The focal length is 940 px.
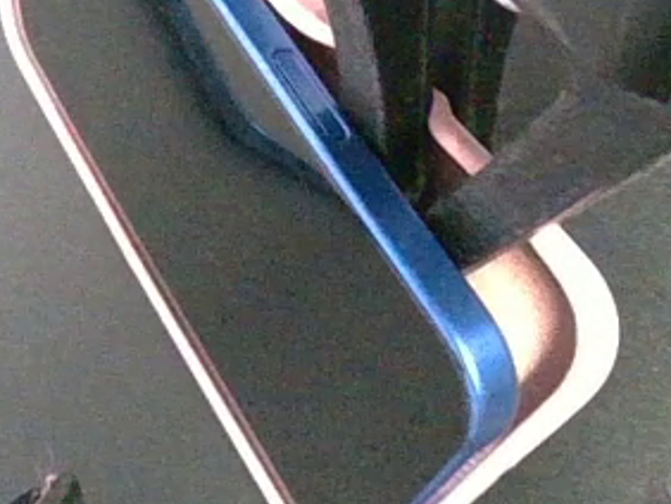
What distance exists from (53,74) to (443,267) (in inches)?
4.45

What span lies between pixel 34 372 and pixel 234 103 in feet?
0.288

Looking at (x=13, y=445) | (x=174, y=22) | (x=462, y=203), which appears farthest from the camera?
(x=13, y=445)

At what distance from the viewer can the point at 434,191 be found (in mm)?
134

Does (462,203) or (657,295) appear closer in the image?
(462,203)

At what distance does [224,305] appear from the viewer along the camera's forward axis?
163 mm

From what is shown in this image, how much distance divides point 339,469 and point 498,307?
3.9cm

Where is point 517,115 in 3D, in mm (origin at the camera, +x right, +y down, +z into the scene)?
(36, -27, 181)

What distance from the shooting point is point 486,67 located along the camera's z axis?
0.133m

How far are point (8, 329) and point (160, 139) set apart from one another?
65 mm

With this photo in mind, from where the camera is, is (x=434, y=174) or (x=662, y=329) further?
(x=662, y=329)

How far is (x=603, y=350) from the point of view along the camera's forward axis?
0.405 ft

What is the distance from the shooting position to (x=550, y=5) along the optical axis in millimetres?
59

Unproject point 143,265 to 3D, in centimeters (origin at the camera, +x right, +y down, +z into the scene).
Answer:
(-3.8, 0.2, 18.6)

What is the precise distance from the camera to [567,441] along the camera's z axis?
163 millimetres

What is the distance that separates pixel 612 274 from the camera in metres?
0.167

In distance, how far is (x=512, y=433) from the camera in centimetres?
12.7

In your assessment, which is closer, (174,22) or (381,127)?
(381,127)

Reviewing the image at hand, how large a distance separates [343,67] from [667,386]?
0.081 meters

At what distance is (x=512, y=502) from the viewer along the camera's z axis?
0.163 m

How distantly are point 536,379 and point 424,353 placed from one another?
1.8cm

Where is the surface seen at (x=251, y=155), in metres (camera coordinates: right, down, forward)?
(-0.013, -0.015, 0.143)

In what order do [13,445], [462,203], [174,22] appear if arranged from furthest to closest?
[13,445] > [174,22] > [462,203]
